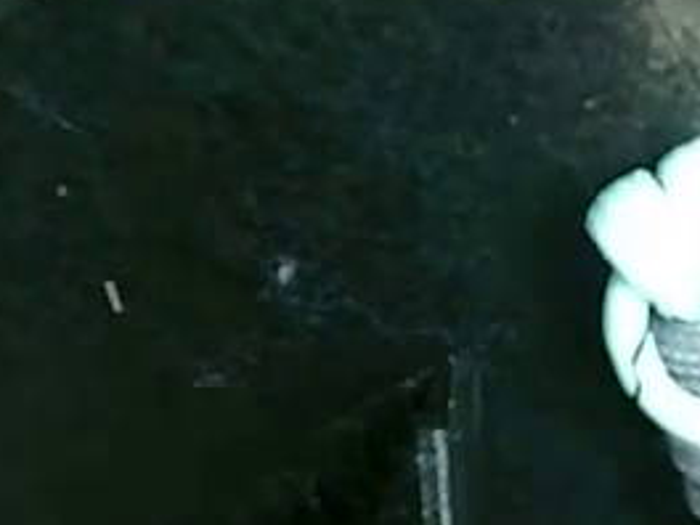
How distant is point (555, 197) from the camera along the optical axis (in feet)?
0.363

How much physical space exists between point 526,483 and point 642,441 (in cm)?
1.4

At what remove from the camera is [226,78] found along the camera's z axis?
0.109m

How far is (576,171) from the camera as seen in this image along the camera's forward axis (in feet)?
0.356

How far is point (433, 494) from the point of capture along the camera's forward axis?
0.131m

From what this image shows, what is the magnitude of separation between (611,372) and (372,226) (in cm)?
2.9

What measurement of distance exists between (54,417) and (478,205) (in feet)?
0.175

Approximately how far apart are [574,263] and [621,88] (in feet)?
0.062

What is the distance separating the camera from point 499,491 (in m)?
0.132

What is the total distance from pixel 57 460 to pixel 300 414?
28 millimetres

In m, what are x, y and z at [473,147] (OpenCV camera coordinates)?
(0.011, -0.011, 0.109)

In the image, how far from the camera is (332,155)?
11.2 cm

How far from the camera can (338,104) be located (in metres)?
0.109

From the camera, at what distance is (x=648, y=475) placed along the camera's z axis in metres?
0.127

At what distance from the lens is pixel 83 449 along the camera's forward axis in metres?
0.137

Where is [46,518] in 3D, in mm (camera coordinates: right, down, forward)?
(-34, 29, 144)

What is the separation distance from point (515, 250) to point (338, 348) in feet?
0.073

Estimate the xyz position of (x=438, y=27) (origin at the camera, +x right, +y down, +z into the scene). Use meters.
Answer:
(0.008, -0.020, 0.103)
